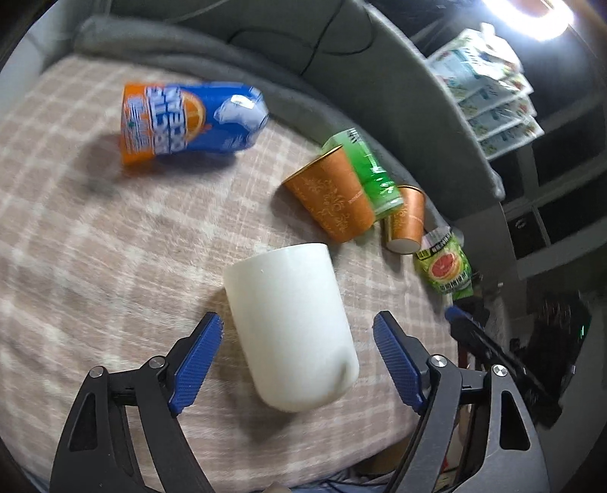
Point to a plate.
No plate visible.
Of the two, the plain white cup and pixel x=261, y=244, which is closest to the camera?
plain white cup
